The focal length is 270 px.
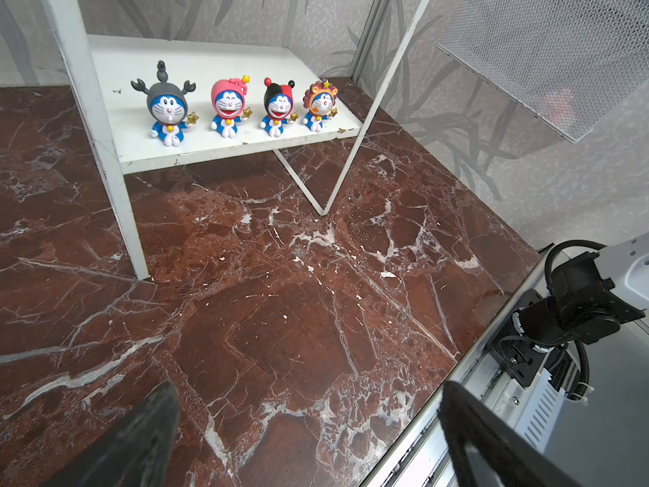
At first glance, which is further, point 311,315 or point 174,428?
point 311,315

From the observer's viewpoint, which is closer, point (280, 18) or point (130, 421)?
point (130, 421)

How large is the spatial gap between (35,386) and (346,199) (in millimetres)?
470

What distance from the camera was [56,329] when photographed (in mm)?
262

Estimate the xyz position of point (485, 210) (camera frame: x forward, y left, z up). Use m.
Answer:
(0.676, -0.384, 0.073)

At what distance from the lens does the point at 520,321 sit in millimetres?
464

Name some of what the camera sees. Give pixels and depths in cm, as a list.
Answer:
- black-red-headed figurine (279, 106): 26.3 cm
- orange-headed figurine (319, 104): 29.4 cm
- grey-headed figurine (168, 106): 20.5 cm
- pink-headed figurine (228, 106): 23.8 cm
- marble tabletop (258, 315): 34.2 cm

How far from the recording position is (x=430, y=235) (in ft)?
1.809

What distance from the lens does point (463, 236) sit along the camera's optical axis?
0.586 metres

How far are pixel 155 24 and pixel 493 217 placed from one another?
0.816 meters

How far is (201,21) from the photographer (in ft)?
1.812

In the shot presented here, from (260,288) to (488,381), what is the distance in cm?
34.9

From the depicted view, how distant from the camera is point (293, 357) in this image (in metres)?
0.329

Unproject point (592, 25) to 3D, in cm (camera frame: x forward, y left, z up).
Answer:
(52.9, -49.0, 37.5)

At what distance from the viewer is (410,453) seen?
0.316 metres

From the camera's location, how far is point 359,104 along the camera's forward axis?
0.784 metres

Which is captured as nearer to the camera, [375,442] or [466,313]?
[375,442]
